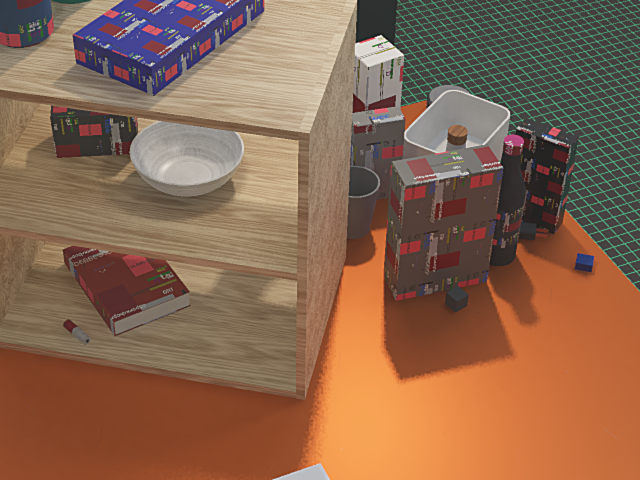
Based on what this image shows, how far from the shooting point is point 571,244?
2134 millimetres

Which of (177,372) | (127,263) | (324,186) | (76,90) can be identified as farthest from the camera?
(127,263)

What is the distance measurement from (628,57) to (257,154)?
2490mm

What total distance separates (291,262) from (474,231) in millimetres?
375

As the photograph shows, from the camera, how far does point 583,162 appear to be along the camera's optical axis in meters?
3.695

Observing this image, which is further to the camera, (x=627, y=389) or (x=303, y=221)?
(x=627, y=389)

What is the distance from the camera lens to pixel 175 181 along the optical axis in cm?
184.1

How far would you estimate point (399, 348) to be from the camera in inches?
76.80

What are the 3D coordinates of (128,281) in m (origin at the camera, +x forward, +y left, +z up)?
(1.986, 0.293, -0.064)

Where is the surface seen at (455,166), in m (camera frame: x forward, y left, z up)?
(1.908, -0.199, 0.108)

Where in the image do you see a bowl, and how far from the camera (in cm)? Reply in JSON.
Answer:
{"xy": [186, 157], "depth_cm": 188.1}

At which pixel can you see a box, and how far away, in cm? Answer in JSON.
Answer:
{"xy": [378, 142], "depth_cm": 212.7}

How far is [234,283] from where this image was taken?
2.030 meters

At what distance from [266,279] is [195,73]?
0.487 m

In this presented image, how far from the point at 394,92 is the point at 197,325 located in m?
0.560

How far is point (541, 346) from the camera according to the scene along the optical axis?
6.429 ft

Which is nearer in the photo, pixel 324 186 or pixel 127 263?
pixel 324 186

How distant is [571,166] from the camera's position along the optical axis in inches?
81.99

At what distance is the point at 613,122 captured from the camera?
3.841 m
